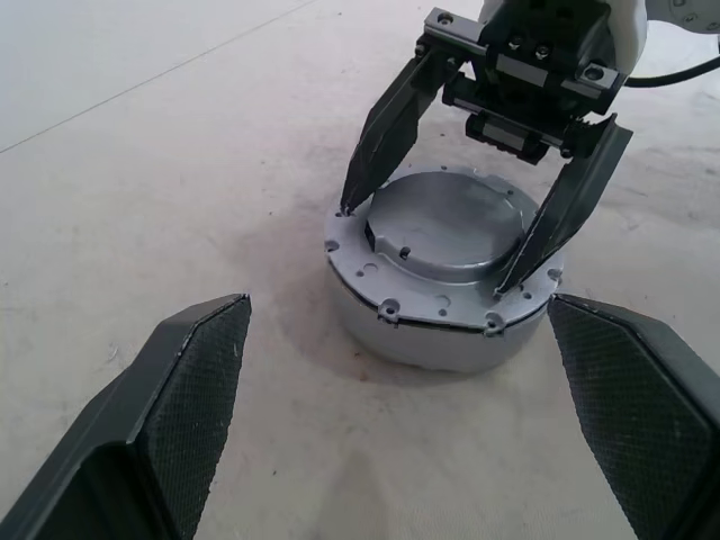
Depth estimate for the flat grey lid located at (444, 225), please.
1. 0.08 meters 2. 0.04 meters 3. 0.02 meters 4. 0.17 meters
Answer: 4.
When you look at this picture and think about how far things are from the camera, which would you say is nearer, point (683, 438) or point (586, 344)?
1. point (586, 344) 2. point (683, 438)
Answer: 2.
Estimate the distance between the camera and point (214, 326).
1. 0.05 meters 2. 0.08 meters
Answer: 2.
Between point (714, 206) and point (127, 108), which is further from where the shot was taken?
1. point (127, 108) 2. point (714, 206)
Answer: 1.
Say whether point (77, 375) is located less than 0.23 meters from the camera that shot this.
1. No 2. Yes
Answer: 2.
Find the depth of point (466, 412).
1. 0.23 meters 2. 0.11 meters 3. 0.32 meters 4. 0.16 meters
Answer: 4.
I want to know how far the flat grey lid located at (444, 225) is from point (77, 375).
1. 0.34 meters 2. 0.51 meters 3. 0.15 meters 4. 0.23 meters
Answer: 3.
